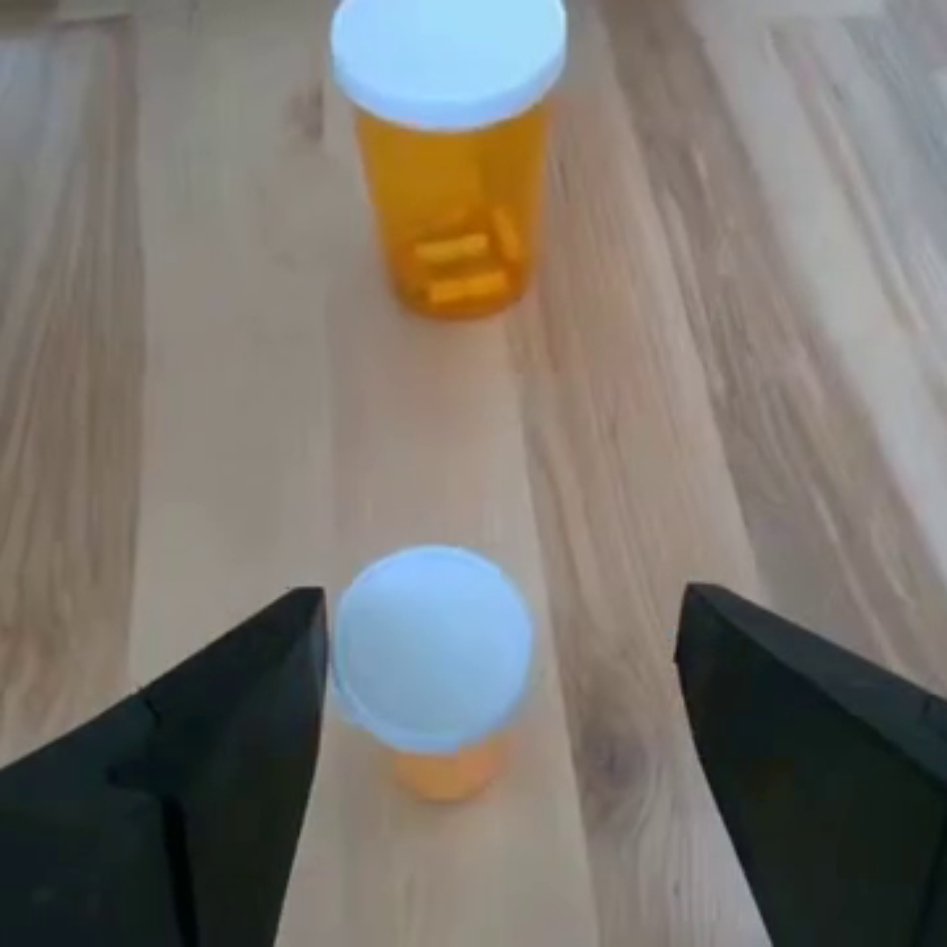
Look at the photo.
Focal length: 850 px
> If the gripper's fingertips can travel only 4cm, is the larger orange bottle seen at <451, 145> within reach?
A. Yes
B. No
B
> In camera depth, does carrying the white cap seen at <435, 666> to the larger orange bottle seen at <451, 145> take it farther from the lens or closer to the lens?
A. closer
B. farther
B
> Down or up in the picture: which way must the larger orange bottle seen at <451, 145> go to end up at the white cap seen at <435, 666>?
A. up
B. down
B
